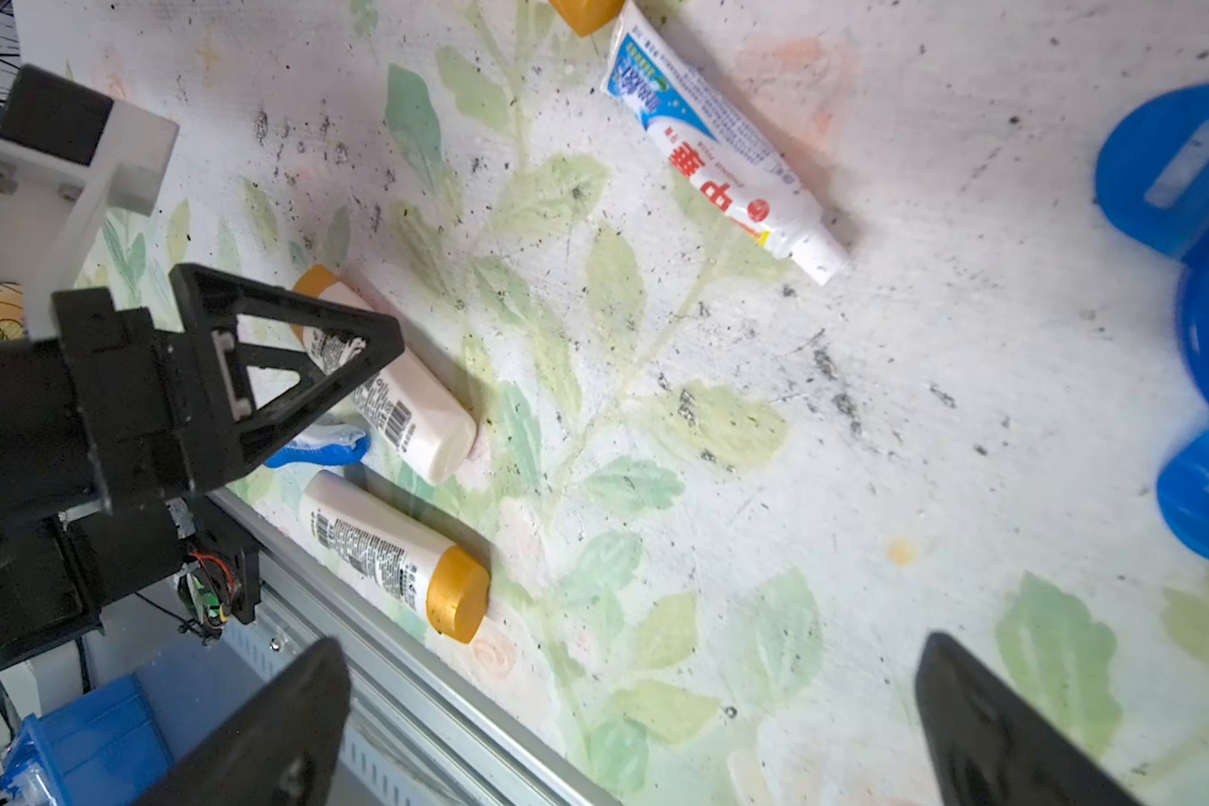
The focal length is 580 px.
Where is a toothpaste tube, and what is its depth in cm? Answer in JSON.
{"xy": [721, 147], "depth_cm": 17.6}
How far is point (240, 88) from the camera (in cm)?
32.7
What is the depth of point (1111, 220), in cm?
13.9
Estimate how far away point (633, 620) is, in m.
0.245
